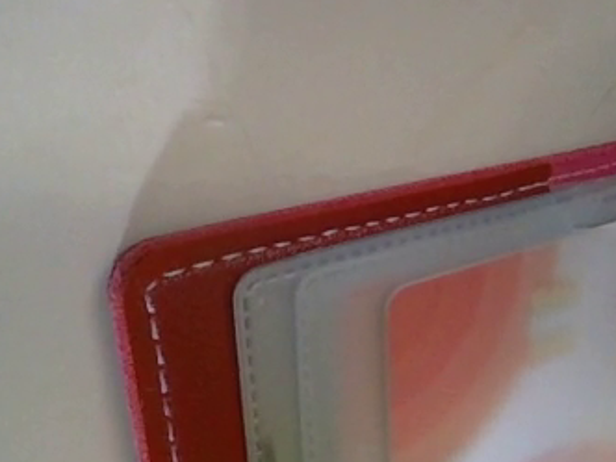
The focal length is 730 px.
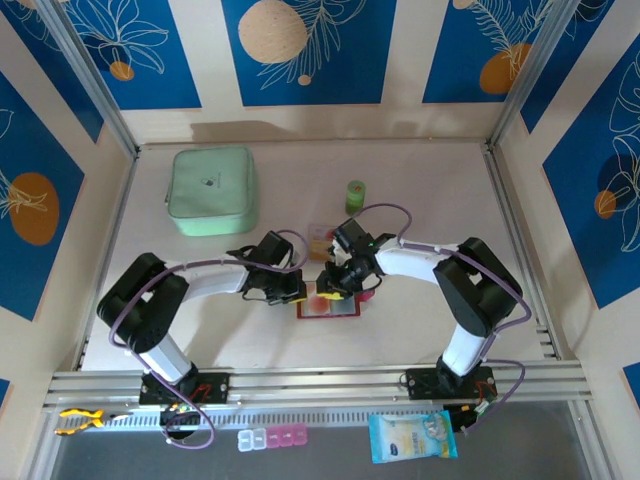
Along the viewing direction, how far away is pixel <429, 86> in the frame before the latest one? The depth is 8 cm.
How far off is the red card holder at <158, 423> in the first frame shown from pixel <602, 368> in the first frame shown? Straight line: 7 cm.
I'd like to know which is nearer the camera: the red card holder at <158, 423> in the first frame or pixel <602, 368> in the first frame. Closer: the red card holder at <158, 423> in the first frame
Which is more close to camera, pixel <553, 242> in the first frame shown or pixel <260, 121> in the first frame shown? Pixel <260, 121> in the first frame shown is closest.
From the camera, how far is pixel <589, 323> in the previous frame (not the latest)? Estimated at 11 cm.
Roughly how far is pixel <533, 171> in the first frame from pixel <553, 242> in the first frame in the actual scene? About 1 cm.
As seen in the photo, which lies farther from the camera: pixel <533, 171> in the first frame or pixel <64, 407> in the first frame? Pixel <533, 171> in the first frame is farther.
